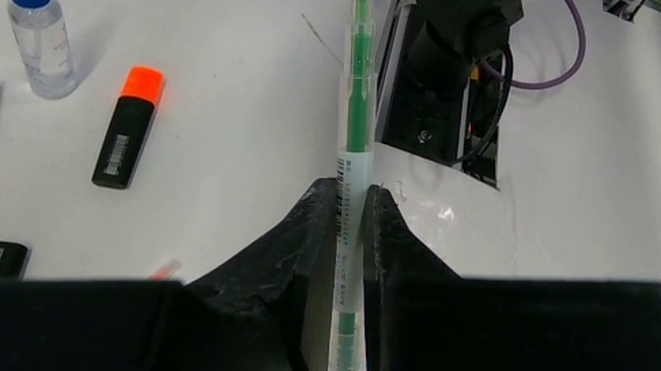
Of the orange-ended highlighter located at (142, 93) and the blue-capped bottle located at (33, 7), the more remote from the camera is the orange-ended highlighter.
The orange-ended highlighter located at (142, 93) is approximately 1.1 inches in width.
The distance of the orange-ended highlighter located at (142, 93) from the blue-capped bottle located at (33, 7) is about 3.8 inches.
